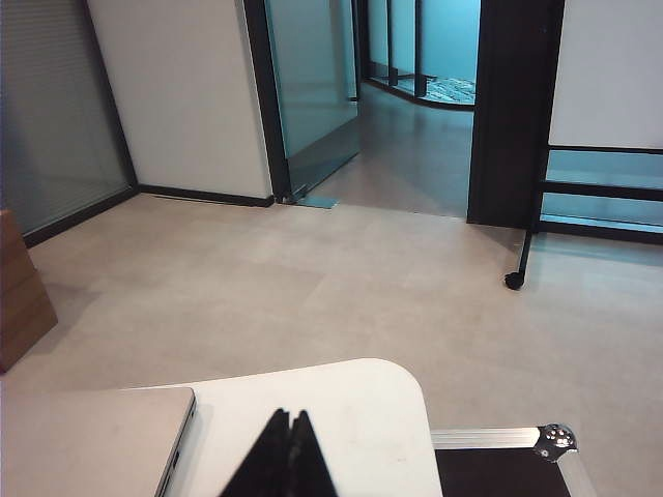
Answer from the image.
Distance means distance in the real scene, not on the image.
what is distance between the point at (178, 152) and the point at (67, 49)
=> 0.72 m
The point at (304, 266) from the point at (521, 44), distance?
=> 1.20 m
Does the camera see the point at (122, 177) at a greater distance than the point at (521, 44)? Answer yes or no.
=> Yes
Farther one, the point at (267, 78) or the point at (304, 266)?
=> The point at (267, 78)
Distance of the point at (272, 197) from the lens?
=> 2.59 m
Work out how far the point at (67, 49) is from the camera's viewpoint.
=> 2.39 m
